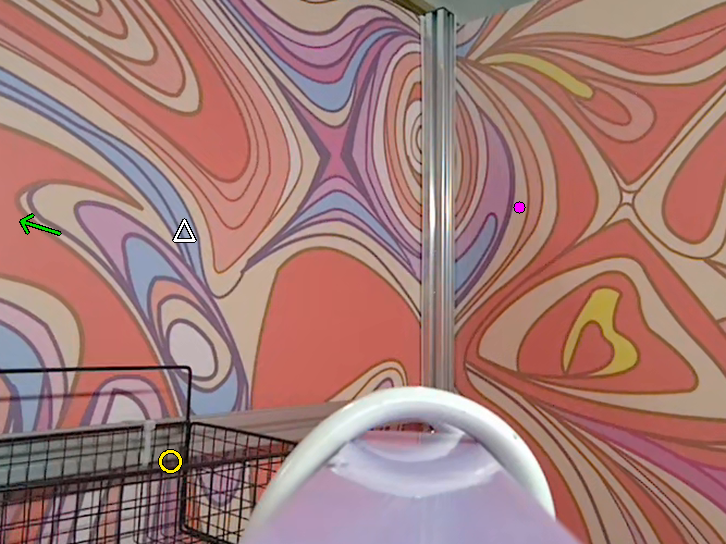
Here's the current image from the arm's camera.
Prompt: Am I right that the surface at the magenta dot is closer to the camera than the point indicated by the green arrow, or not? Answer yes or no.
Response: no

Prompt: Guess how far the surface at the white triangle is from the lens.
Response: 71.6 centimetres

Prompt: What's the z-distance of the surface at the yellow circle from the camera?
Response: 63.3 centimetres

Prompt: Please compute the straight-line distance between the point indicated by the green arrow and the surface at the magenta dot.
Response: 58.3 centimetres

